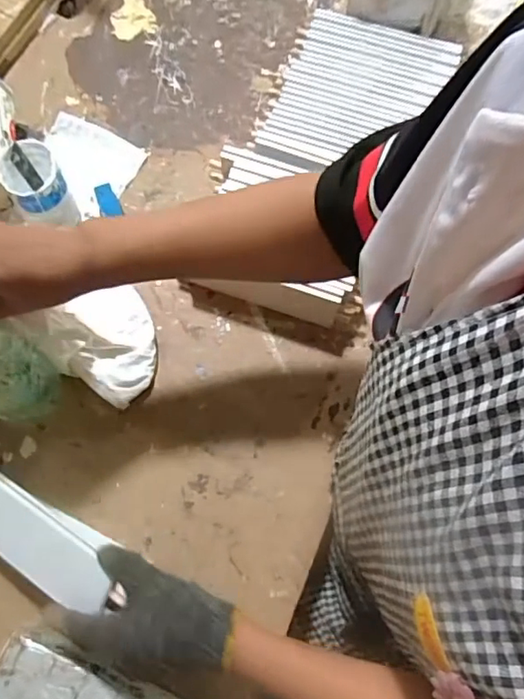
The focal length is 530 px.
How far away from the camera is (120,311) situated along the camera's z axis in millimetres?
607

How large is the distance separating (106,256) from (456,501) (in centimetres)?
31.1

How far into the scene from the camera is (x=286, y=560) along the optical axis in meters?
0.516

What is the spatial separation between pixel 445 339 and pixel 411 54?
522mm

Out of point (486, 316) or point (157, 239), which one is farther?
point (157, 239)

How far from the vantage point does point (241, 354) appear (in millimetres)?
607

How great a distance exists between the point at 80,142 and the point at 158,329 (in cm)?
27.5

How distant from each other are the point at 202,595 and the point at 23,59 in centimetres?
73.2

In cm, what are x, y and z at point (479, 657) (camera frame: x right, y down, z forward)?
(10.3, 14.7, 23.2)

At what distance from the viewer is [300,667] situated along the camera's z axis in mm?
366

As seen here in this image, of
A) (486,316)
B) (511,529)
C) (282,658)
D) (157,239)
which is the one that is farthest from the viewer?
(157,239)

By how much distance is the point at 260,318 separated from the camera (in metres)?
0.621

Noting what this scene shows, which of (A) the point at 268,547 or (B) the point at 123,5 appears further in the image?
(B) the point at 123,5

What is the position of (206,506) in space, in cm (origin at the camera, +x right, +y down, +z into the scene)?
(-5.9, 16.9, 53.3)

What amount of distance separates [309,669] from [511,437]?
250 mm

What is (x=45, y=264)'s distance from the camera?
410 mm

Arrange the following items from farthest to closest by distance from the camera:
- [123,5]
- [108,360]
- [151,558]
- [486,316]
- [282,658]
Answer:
[123,5], [108,360], [151,558], [282,658], [486,316]

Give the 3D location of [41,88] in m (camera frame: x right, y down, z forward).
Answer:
(-0.290, -0.328, 0.744)

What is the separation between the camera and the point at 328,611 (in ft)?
1.834

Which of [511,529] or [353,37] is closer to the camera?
[511,529]

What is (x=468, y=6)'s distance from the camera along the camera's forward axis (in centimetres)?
81.4

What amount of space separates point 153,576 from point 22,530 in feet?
0.449

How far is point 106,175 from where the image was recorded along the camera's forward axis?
0.697m
